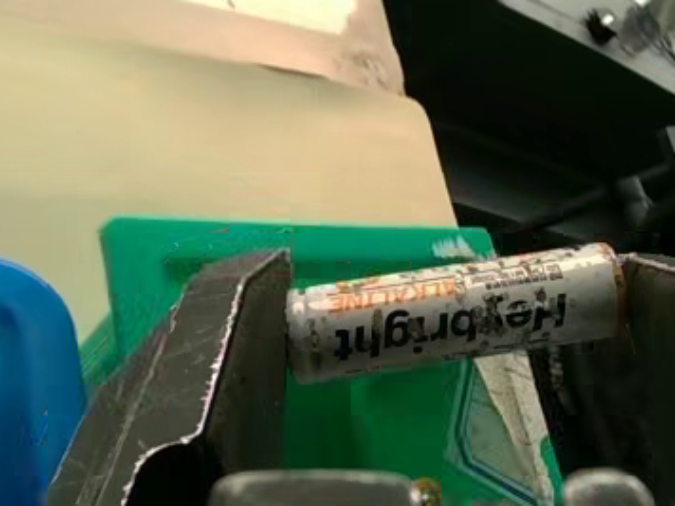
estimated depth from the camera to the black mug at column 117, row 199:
Black mug not visible
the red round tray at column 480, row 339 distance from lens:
Not found
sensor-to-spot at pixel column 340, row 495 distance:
2.3 inches
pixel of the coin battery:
Coin battery not visible
